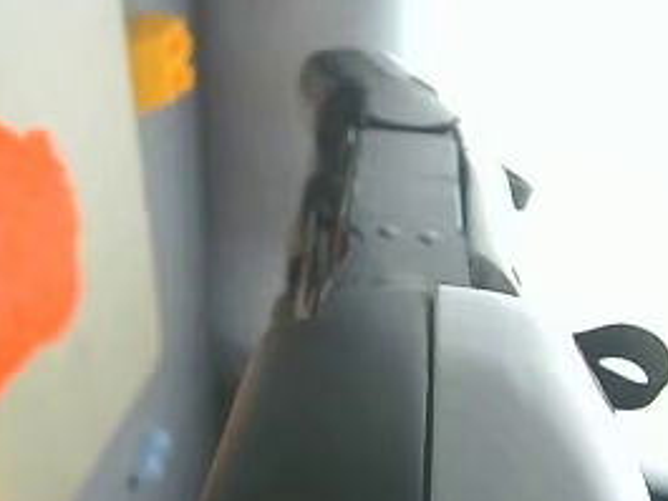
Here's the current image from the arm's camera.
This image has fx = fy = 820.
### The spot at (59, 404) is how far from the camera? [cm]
~34.5 centimetres

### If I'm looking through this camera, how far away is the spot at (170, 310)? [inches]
~19.0 inches

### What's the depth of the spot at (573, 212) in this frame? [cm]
~46.7 centimetres

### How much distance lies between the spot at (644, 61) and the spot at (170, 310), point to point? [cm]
~28.4 centimetres

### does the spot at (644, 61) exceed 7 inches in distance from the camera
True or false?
True

